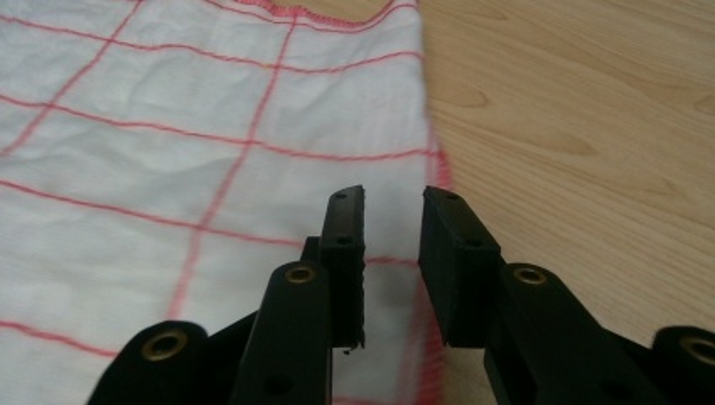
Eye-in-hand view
the depth at point [240, 238] (inches)? -> 5.4 inches
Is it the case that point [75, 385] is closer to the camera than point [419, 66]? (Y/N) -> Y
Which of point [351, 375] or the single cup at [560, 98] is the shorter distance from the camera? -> Not in frame
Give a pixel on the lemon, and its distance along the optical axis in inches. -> No lemon visible
